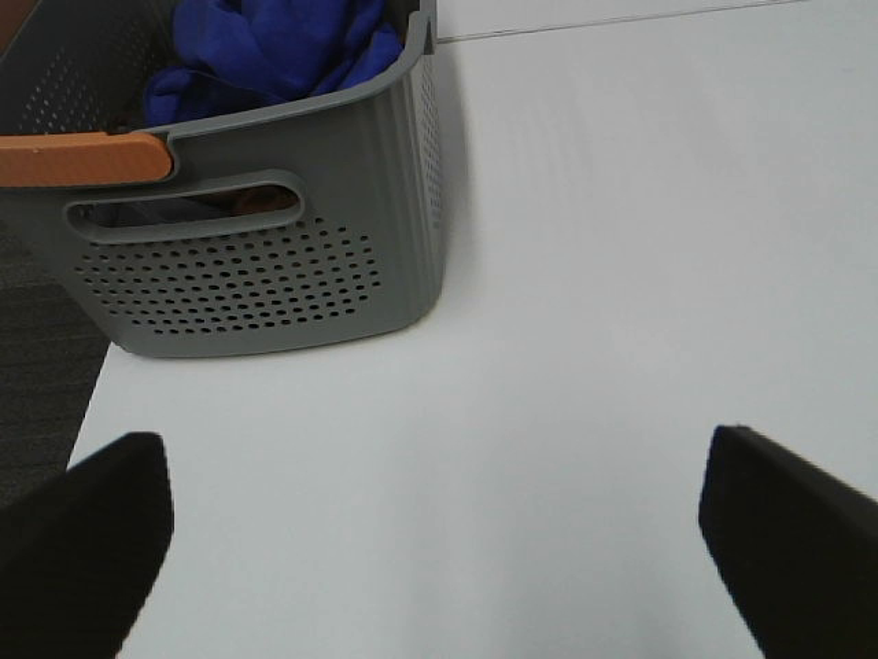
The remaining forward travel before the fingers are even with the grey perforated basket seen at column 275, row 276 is 10.5 in.
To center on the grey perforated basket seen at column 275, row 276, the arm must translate left.
